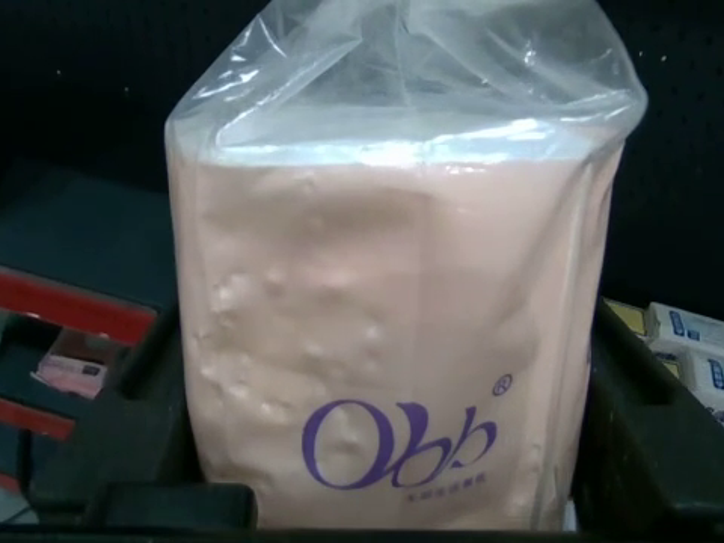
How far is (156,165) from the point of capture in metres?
0.557

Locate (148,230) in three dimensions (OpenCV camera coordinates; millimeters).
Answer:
(-221, -43, 496)

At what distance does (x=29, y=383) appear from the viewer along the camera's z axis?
0.777 meters

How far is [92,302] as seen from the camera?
438 mm

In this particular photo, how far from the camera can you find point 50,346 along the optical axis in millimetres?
819

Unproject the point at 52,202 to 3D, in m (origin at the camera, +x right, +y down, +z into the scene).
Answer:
(-0.332, -0.073, 0.507)

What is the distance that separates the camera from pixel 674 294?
55.3cm

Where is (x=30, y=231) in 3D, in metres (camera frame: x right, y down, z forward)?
(-0.335, -0.040, 0.478)

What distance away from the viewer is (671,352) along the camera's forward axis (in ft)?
1.388

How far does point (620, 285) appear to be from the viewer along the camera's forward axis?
0.559 meters

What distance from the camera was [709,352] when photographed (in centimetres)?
41.2

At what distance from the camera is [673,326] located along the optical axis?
16.89 inches

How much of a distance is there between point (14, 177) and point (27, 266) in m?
0.145
